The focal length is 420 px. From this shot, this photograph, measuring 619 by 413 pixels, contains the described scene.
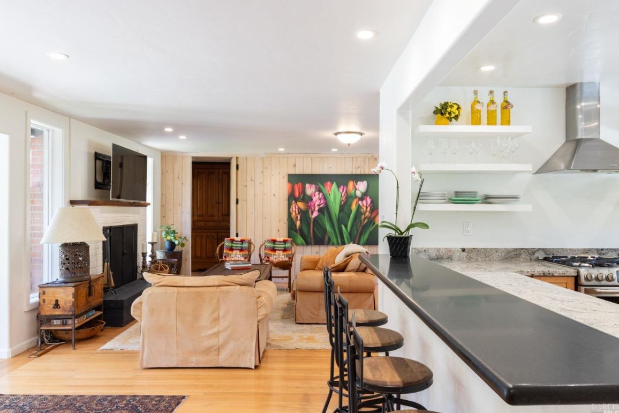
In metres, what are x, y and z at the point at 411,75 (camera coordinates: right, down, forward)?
(0.65, -0.84, 2.68)

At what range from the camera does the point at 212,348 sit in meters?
3.62

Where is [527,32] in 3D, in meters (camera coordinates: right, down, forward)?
(1.32, -1.05, 2.54)

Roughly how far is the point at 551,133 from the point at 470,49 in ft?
6.96

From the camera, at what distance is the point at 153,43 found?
2.71 meters

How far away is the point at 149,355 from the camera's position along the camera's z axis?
362 centimetres

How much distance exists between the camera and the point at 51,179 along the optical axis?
472cm

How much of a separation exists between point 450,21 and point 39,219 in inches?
181

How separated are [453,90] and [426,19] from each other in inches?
57.6

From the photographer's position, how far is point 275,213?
8165mm

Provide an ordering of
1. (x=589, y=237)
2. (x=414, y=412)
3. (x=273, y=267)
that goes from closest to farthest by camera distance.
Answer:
(x=414, y=412), (x=589, y=237), (x=273, y=267)

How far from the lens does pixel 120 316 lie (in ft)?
16.2

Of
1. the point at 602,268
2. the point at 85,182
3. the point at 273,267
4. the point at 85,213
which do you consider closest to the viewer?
the point at 602,268

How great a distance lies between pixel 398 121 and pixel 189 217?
5.65 meters

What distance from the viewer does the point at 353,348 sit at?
143 cm

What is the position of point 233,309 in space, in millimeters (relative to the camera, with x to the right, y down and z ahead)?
(-662, 891, 3598)

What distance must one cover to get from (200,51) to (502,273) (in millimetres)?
2491

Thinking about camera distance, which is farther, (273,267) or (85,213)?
(273,267)

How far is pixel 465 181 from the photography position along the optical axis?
3650mm

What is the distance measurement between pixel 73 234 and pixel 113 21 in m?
2.47

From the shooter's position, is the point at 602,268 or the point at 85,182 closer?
the point at 602,268

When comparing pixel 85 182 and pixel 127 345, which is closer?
pixel 127 345

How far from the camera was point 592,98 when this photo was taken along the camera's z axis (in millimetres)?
3504
